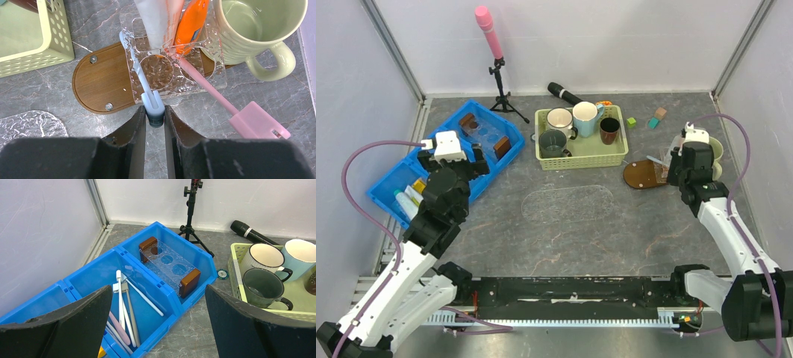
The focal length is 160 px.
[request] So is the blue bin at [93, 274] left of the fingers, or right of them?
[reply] left
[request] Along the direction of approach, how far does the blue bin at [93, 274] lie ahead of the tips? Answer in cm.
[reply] 17.4 centimeters
